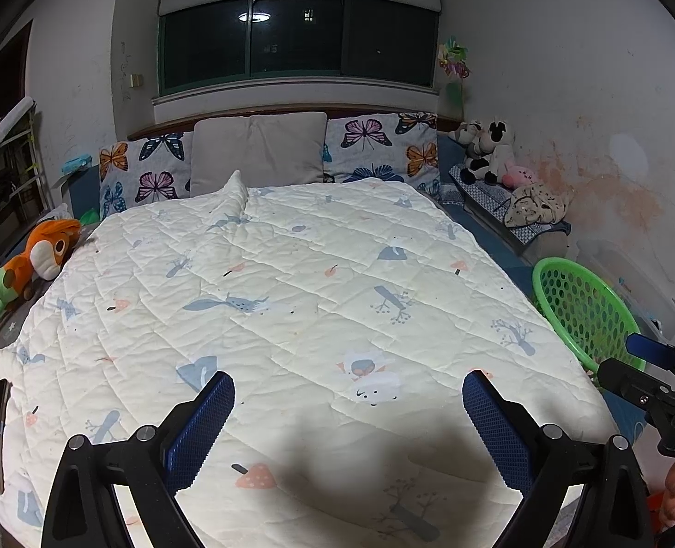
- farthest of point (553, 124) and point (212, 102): Point (212, 102)
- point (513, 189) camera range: 106.3 cm
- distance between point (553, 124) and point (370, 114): 85.7 cm
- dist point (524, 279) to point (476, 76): 129.8 cm
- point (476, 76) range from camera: 126.2 cm
